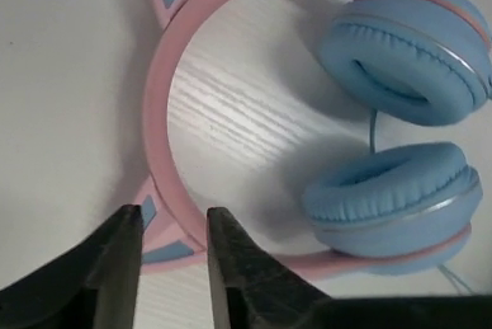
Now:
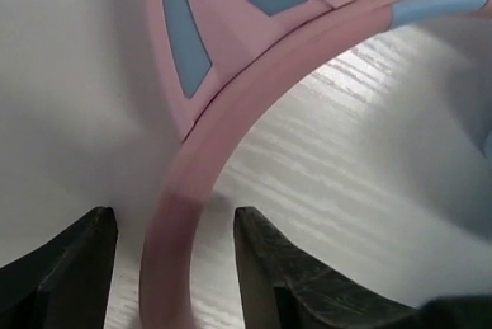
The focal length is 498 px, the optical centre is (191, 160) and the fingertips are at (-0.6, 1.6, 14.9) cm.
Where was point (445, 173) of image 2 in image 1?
[302, 76]
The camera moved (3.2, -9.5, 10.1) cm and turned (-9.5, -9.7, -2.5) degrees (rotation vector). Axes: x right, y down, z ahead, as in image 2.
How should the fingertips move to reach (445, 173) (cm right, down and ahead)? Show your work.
In image 1: (302, 76)
Lens distortion: small
With the camera's turn undone = (302, 76) rotated by (9.5, 9.7, 2.5) degrees = (408, -12)
Parallax in y = -12 - 173 = -185 px
Pixels from centre = -12 - 160 = -172 px
Depth = (focal length × move down - pixels from centre × move ahead) / parallax = (498 × (-9.5) - (-172) × 10.1) / (-185) = (-4731 - (-1737.2)) / (-185) = -2993.8 / (-185) = 16.2 cm
Right of the camera = (x - centre x) × depth / focal length = (445 - 191) × 16.2 / 498 = 8.3 cm
Down from the camera = (y - centre y) × depth / focal length = (173 - 160) × 16.2 / 498 = 0.4 cm
Offset = (right, down, depth) - fingertips = (8.3, 0.4, 16.2) - (-0.6, 1.6, 14.9) = (8.9, -1.2, 1.3) cm
Between the fingers? no
